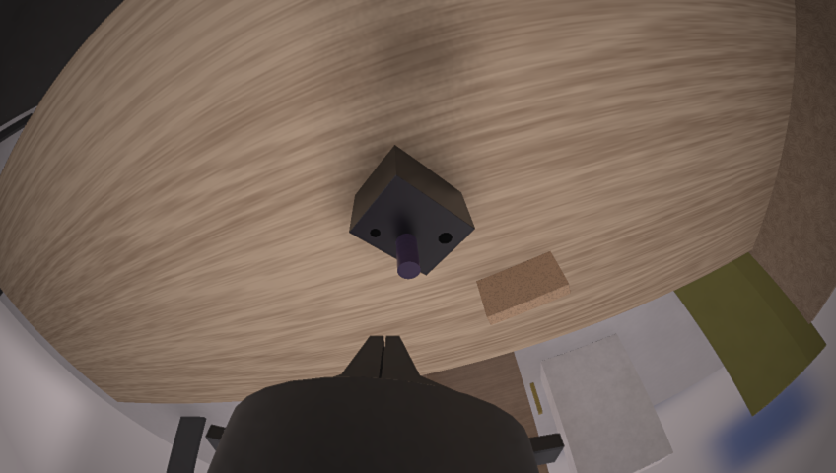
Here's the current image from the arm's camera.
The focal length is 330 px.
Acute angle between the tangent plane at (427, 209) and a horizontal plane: 0 deg
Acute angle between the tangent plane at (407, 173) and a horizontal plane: 90 deg
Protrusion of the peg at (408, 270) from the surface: 1.3 inches
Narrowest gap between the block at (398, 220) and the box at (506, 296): 3.6 inches
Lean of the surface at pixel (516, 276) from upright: 0 deg
